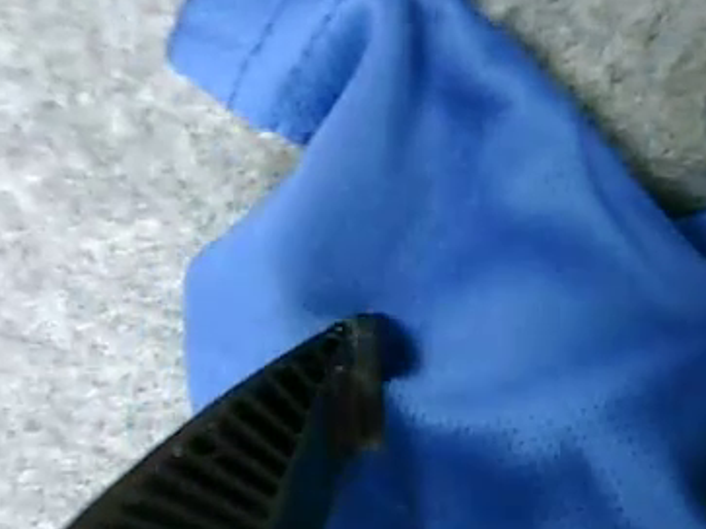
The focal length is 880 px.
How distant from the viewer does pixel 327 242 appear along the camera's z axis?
127 millimetres

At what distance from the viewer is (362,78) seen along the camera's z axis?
4.52 inches

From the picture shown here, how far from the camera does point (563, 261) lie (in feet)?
0.40

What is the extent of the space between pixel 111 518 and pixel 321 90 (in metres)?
0.06

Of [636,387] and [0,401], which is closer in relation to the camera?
[636,387]

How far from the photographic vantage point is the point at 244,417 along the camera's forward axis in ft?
0.37

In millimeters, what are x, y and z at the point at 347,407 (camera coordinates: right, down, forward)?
(-1, 20, 124)

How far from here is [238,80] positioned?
0.12 m

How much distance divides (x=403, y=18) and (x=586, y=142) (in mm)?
30

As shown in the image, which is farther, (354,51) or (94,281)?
(94,281)

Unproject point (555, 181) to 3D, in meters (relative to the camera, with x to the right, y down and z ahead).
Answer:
(0.028, -0.011, 0.119)

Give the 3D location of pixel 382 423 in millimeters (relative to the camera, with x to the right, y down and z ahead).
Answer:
(4, 22, 126)

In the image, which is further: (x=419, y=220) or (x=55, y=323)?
(x=55, y=323)

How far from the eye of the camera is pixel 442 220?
5.03 inches

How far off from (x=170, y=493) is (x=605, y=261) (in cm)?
6.3

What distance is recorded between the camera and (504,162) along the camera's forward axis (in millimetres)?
121

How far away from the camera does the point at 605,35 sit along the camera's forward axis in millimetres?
118

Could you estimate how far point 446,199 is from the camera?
0.13m

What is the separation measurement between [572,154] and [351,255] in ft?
0.12

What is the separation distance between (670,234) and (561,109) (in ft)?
0.07

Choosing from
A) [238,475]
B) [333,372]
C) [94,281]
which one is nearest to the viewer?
[238,475]

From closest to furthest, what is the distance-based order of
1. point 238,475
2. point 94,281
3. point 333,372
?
point 238,475
point 333,372
point 94,281
